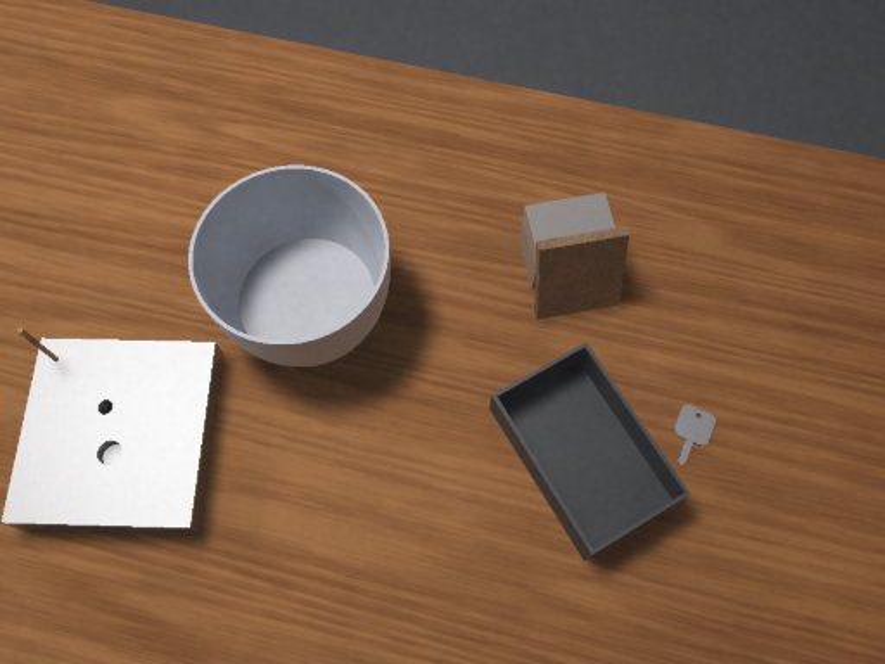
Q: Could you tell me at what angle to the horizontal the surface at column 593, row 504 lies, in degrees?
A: 0 deg
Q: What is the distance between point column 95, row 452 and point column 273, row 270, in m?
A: 0.189 m
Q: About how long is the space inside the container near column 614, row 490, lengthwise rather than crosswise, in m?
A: 0.122 m
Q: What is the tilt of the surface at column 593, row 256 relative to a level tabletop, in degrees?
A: 71 deg
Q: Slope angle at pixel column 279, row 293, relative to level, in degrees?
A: 0 deg
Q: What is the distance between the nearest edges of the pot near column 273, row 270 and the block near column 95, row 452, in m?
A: 0.012 m
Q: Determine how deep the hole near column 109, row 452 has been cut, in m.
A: 0.012 m
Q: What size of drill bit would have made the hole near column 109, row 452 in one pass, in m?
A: 0.018 m
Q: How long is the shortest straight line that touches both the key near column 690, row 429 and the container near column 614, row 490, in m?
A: 0.017 m
